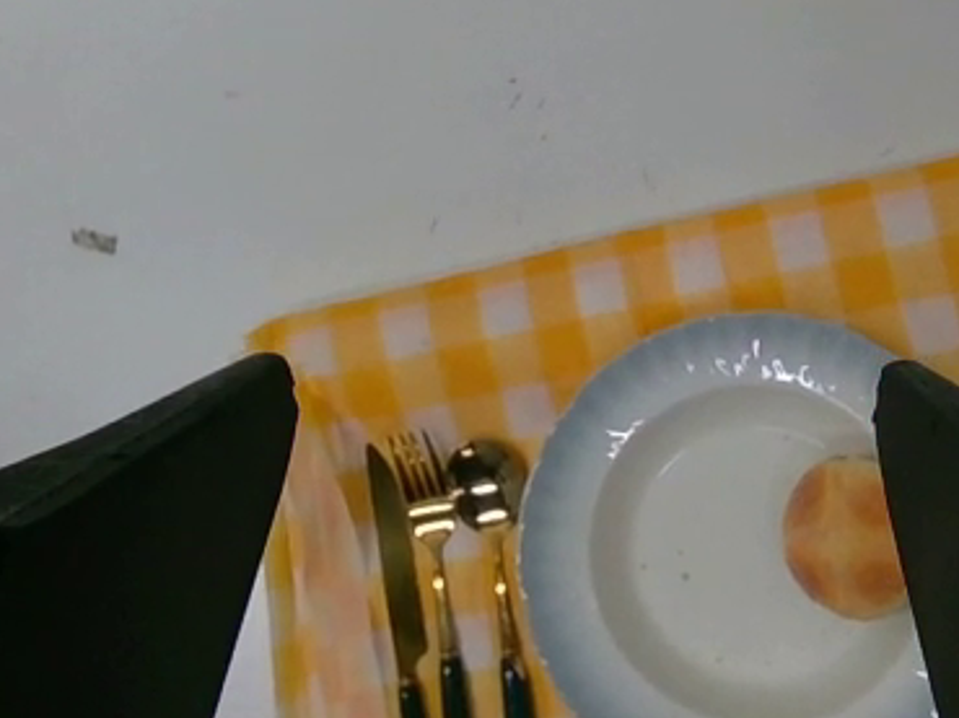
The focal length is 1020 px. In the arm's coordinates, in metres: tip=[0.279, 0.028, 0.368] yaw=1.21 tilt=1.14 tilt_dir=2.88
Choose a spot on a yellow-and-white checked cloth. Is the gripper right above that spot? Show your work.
Yellow-and-white checked cloth: at (934, 231)
Spot straight below the gripper: (763, 477)
Offset right in the picture: about 0.083 m
Offset up in the picture: about 0.111 m
Picture right, in the arm's axes = (cos(yaw), sin(yaw)) = (cos(1.21), sin(1.21)) = (0.353, 0.936)
Picture up, in the arm's axes = (-sin(yaw), cos(yaw)) = (-0.936, 0.353)
Move = offset right * picture right + offset up * picture up = 0.083 * (0.353, 0.936) + 0.111 * (-0.936, 0.353) = (-0.075, 0.117) m
New position = tip + move = (0.279, 0.028) + (-0.075, 0.117) = (0.204, 0.145) m
Distance to move = sqrt((-0.075)^2 + 0.117^2) = 0.139 m
Lined up (within 0.02 m)? 0.139 >= 0.02, so no
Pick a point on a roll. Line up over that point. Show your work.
Roll: at (843, 535)
Spot straight below the gripper: (763, 477)
Offset right in the picture: about 0.035 m
Offset up in the picture: about -0.025 m
Picture right, in the arm's axes = (cos(yaw), sin(yaw)) = (cos(1.21), sin(1.21)) = (0.353, 0.936)
Picture up, in the arm's axes = (-sin(yaw), cos(yaw)) = (-0.936, 0.353)
Move = offset right * picture right + offset up * picture up = 0.035 * (0.353, 0.936) + (-0.025) * (-0.936, 0.353) = (0.036, 0.024) m
New position = tip + move = (0.279, 0.028) + (0.036, 0.024) = (0.315, 0.052) m
Distance to move = sqrt(0.036^2 + 0.024^2) = 0.043 m
Lined up before moving (within 0.02 m)? 0.043 >= 0.02, so no
